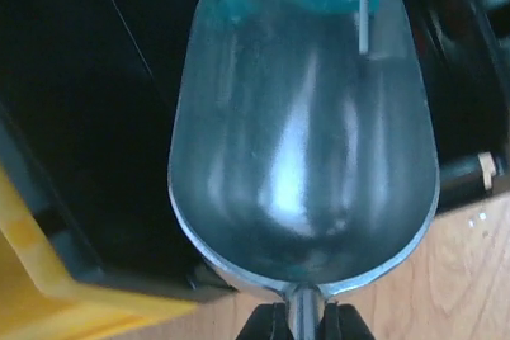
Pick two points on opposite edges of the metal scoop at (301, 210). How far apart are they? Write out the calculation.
Real size ≈ 5.4 cm
Opposite edges: (170, 197), (429, 223)
Size in pixels = sqrt((429 - 170)^2 + (223 - 197)^2) = 260 px
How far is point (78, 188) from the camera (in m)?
0.126
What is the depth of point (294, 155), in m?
0.119
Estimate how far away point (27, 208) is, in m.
0.119
